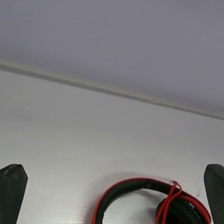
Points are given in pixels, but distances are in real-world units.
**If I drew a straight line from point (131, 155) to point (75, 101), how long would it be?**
14.9 cm

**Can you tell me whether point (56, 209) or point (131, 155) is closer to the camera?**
Point (56, 209)

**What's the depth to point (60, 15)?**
49.6 cm

